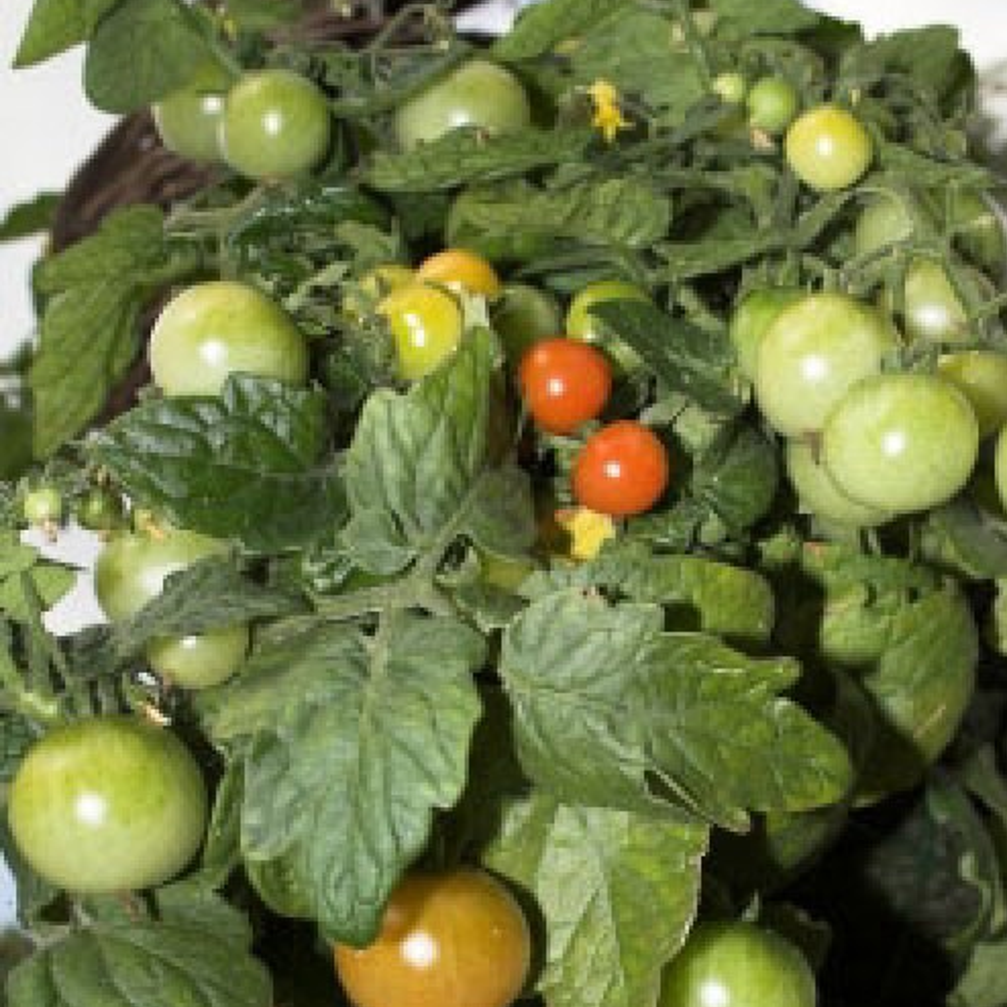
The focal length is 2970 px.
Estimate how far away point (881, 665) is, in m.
0.569
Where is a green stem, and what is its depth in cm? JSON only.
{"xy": [182, 3], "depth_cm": 64.2}
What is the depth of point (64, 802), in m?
0.469
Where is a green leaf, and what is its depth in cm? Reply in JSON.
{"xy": [659, 718], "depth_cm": 46.9}
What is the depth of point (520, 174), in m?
0.617
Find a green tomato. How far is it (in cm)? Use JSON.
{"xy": [107, 806], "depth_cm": 46.8}
